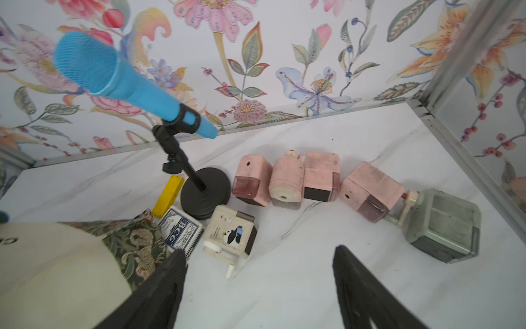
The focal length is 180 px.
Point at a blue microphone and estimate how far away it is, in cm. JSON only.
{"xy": [108, 76], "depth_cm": 17.0}
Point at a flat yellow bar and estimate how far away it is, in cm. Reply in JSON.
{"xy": [168, 195], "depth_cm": 40.3}
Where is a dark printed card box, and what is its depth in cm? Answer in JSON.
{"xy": [182, 232], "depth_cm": 34.7}
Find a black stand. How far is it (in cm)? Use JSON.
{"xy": [206, 195], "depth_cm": 37.9}
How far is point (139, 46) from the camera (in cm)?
35.1
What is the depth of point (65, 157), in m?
0.570
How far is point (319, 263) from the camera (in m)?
0.295
